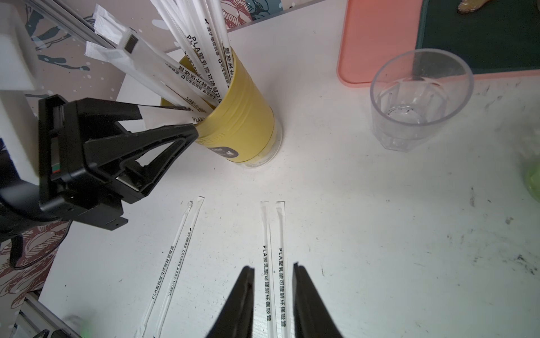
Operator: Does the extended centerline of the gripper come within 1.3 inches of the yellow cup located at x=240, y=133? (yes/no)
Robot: No
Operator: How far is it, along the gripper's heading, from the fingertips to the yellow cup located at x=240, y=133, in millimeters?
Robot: 170
